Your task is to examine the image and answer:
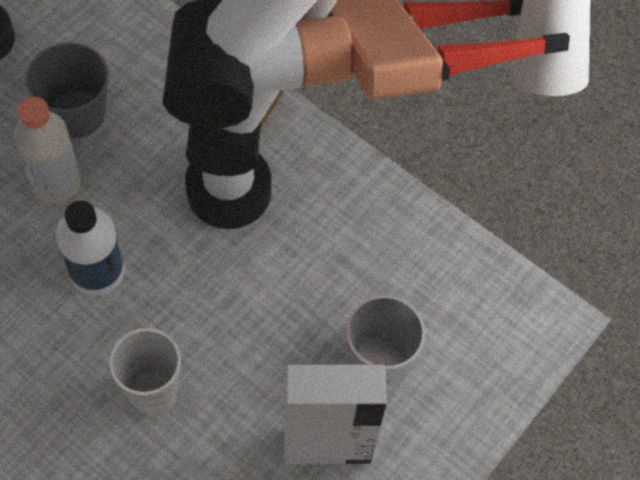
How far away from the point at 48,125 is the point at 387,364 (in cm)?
42.5

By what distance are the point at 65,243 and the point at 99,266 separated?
0.05 meters

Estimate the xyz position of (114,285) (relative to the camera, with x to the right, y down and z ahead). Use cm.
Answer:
(-21.8, 4.8, 130.4)

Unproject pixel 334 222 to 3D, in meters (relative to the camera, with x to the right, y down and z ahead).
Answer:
(0.016, -0.019, 1.355)

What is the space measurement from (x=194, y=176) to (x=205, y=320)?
0.16m

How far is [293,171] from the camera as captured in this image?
1.38 m

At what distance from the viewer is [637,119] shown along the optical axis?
8.157ft

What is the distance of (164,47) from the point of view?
1.45m

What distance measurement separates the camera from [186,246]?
52.58 inches

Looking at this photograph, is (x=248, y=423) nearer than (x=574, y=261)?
Yes

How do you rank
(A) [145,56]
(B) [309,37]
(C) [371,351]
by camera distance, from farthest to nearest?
1. (A) [145,56]
2. (C) [371,351]
3. (B) [309,37]

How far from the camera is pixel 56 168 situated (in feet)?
4.23

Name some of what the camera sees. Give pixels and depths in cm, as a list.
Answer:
- box (333, 412): 108.6 cm

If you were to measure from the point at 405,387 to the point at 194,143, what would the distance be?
0.33 meters

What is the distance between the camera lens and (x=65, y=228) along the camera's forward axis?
3.990ft

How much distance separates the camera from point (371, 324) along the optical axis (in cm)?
126.8

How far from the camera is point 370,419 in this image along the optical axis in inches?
43.51

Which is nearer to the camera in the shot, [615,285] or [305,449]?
[305,449]
